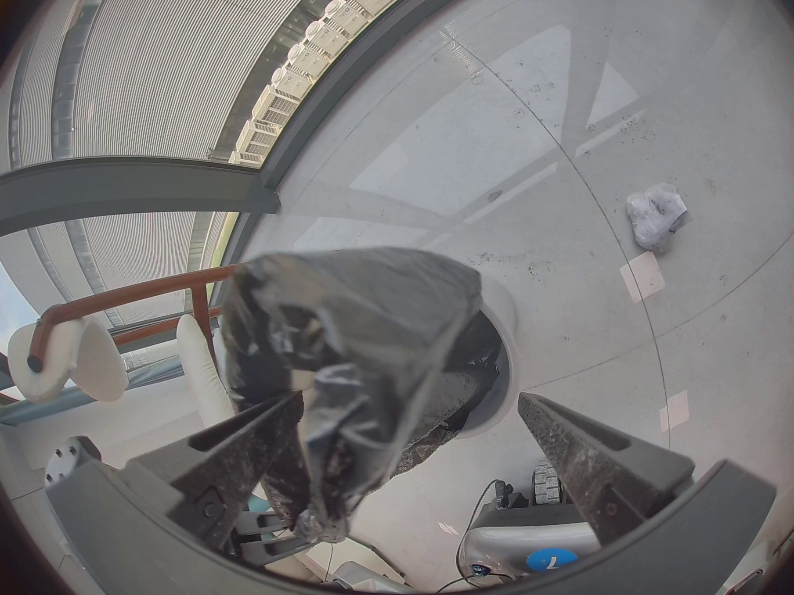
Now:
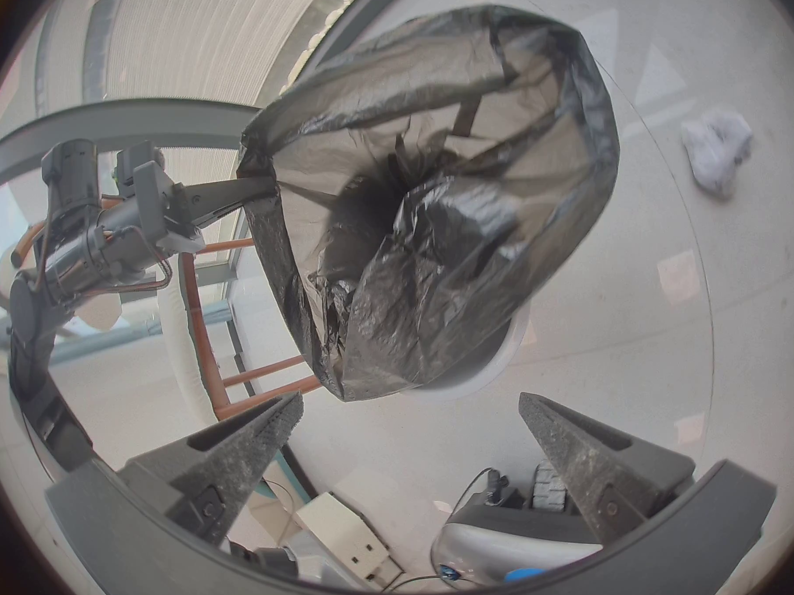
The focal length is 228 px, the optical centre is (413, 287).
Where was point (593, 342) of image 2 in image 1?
[563, 372]
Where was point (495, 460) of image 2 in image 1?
[499, 472]
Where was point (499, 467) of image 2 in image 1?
[503, 477]
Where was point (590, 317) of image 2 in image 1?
[558, 354]
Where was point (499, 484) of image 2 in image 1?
[505, 491]
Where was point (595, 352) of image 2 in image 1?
[565, 379]
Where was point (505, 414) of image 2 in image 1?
[501, 435]
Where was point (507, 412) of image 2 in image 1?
[504, 432]
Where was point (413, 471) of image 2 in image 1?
[425, 496]
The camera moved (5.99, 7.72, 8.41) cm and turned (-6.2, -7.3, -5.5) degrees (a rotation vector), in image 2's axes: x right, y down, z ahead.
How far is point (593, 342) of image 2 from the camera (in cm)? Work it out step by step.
In image 1: (563, 372)
Lens distortion: too large to triangulate
Estimated depth ~ 29.2 cm
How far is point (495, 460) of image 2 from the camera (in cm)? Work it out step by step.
In image 1: (499, 472)
Lens distortion: too large to triangulate
Estimated depth ~ 42.4 cm
